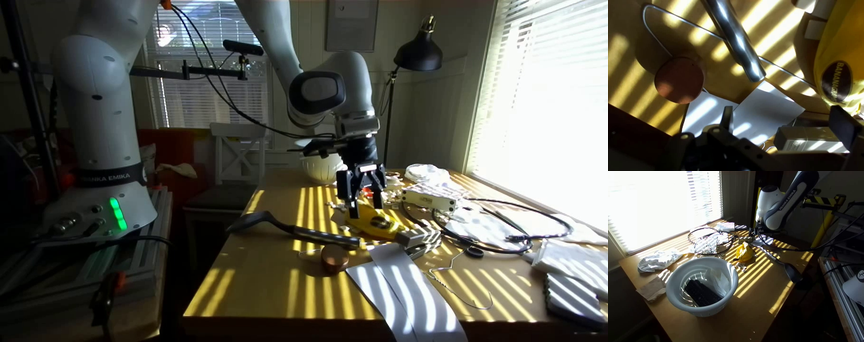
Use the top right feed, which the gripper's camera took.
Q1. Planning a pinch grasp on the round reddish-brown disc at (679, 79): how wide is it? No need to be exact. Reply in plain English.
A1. Edge to edge, the round reddish-brown disc at (679, 79) spans 51 mm.

